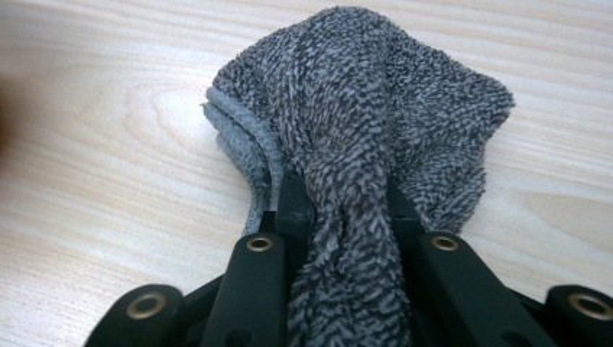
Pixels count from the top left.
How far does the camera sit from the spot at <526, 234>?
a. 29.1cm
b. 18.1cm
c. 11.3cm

c

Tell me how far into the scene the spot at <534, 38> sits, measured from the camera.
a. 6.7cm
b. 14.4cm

b

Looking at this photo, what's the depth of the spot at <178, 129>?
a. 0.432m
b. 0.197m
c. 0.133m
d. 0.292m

c

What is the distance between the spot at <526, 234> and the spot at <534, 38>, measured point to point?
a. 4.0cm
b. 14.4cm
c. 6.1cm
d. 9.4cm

d

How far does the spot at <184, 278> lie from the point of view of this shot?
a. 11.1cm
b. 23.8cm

a

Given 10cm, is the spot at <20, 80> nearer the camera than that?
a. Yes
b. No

b

